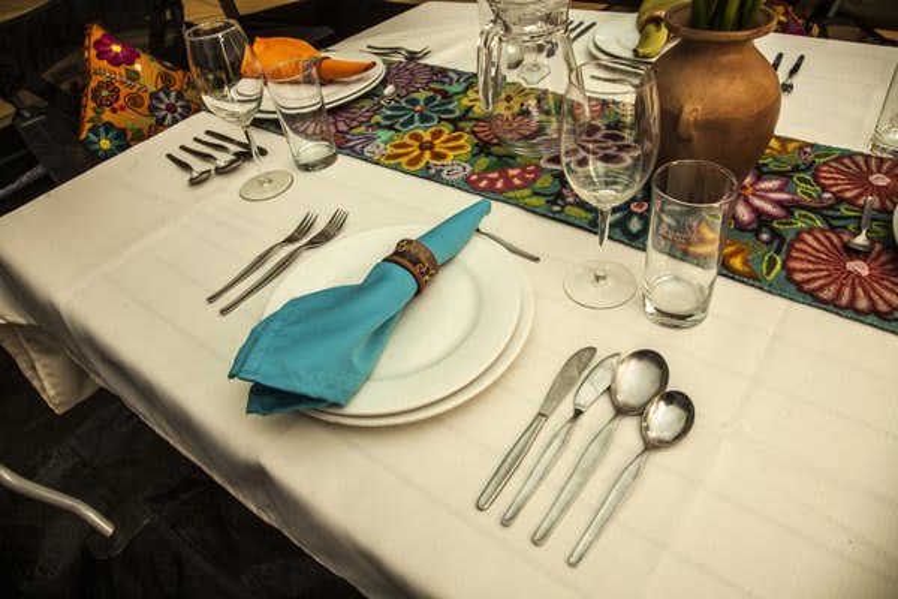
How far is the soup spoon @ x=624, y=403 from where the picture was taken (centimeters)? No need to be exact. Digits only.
56
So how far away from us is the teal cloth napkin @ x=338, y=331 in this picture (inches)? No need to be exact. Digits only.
23
